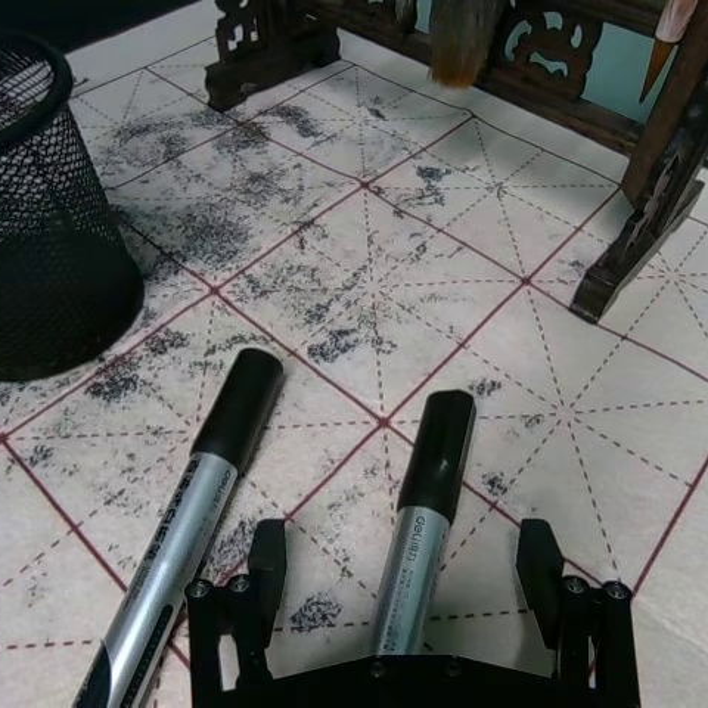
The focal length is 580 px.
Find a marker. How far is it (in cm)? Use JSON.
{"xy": [425, 474], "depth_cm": 18.8}
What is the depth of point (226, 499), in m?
0.193
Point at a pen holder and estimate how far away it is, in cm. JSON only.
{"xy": [9, 221], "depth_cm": 18.2}
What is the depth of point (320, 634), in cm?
17.4
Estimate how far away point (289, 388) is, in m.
0.229
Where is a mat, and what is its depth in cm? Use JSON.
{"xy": [615, 368], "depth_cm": 23.8}
